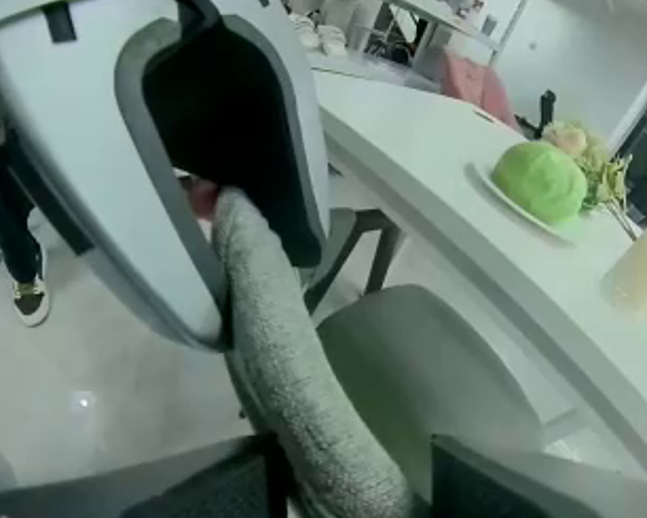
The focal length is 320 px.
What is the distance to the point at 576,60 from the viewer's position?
3601mm

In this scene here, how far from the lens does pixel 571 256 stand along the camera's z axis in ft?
0.804

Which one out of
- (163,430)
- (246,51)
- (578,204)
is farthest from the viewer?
(163,430)

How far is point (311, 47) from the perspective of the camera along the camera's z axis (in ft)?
3.886

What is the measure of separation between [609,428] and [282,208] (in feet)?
0.986

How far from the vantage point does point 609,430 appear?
0.590 ft

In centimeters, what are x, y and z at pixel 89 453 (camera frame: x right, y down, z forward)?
(-57.9, 45.5, 60.7)

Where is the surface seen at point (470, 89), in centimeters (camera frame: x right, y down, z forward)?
(72.2, -87.1, 141.1)

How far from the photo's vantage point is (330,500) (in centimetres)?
7.2

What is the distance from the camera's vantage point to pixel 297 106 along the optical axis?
111 millimetres

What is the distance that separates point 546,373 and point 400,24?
533.5 centimetres

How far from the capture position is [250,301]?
0.315 feet

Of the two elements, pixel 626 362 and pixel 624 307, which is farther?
pixel 624 307

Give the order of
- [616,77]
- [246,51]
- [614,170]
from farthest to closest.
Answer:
1. [616,77]
2. [614,170]
3. [246,51]

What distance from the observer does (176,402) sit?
76.1 cm

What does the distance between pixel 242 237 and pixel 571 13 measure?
6327 mm

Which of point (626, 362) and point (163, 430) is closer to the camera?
point (626, 362)

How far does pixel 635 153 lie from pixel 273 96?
6411mm

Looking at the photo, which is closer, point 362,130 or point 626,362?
point 626,362

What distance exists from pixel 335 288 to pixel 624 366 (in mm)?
1081

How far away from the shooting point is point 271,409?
3.42 inches

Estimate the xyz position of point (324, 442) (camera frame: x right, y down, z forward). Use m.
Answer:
(-0.001, 0.050, 0.078)

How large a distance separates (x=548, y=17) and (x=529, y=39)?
0.479m
